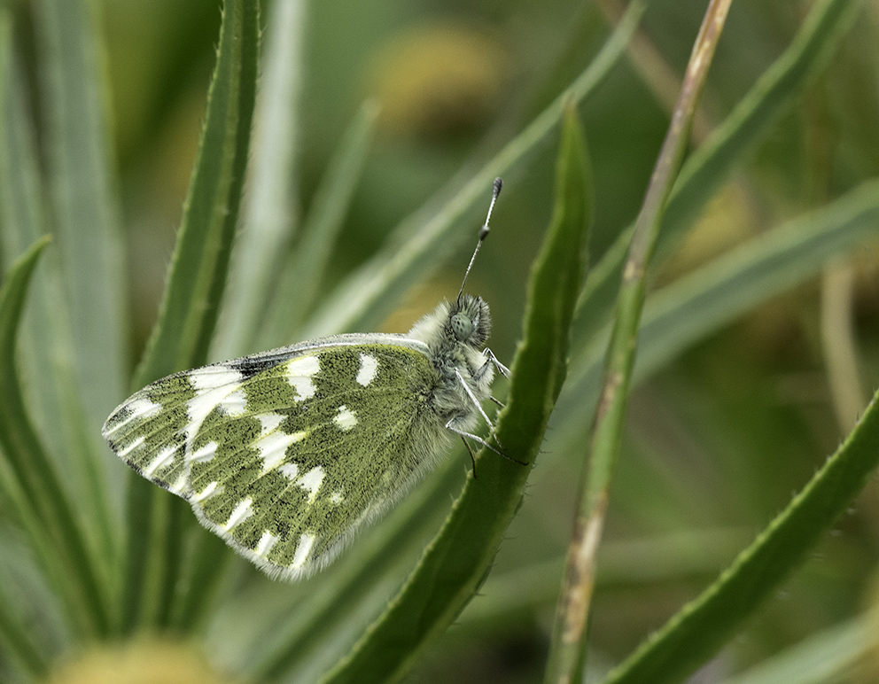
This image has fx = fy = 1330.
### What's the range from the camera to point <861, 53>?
11.7 centimeters

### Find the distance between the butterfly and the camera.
9.5 centimeters

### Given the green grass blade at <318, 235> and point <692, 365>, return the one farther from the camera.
point <692, 365>

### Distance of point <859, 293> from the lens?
11.5 centimeters

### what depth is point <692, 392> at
13.4 centimeters

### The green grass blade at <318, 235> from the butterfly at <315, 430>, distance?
2.1 centimeters

